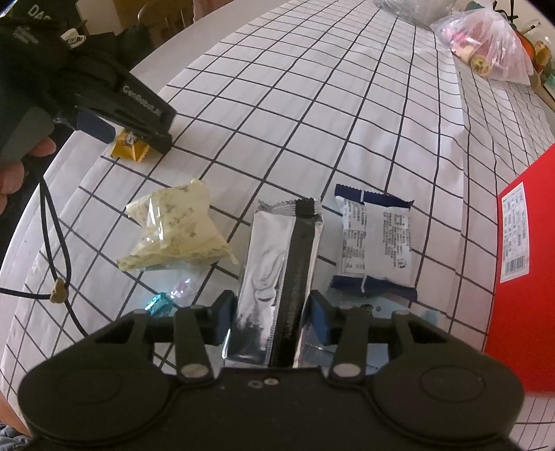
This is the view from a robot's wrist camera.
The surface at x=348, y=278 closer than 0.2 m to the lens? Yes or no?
Yes
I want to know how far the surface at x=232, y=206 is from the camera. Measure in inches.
7.6
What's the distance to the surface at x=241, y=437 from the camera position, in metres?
0.037
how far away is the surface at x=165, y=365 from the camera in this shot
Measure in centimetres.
14.9
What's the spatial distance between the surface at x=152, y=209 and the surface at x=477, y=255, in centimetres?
26.5
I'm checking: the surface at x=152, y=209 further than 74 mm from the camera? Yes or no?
Yes
